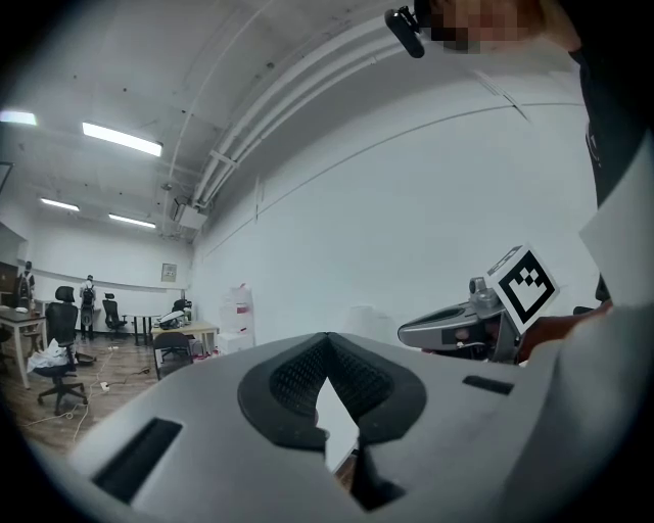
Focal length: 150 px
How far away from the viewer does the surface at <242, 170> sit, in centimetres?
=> 231.0 centimetres
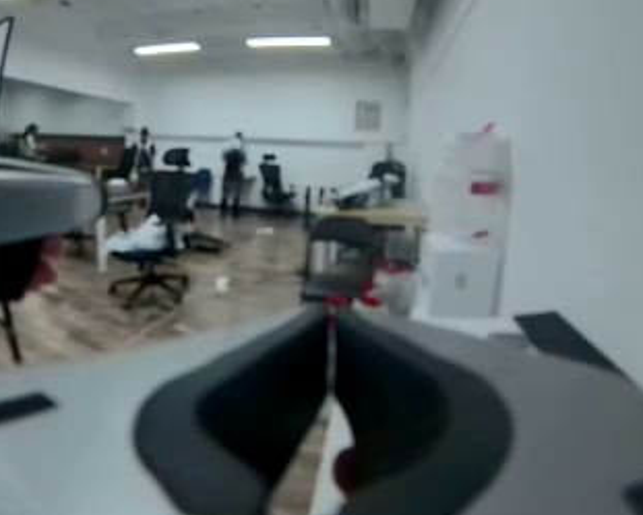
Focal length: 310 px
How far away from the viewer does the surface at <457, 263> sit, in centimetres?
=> 125.1 centimetres
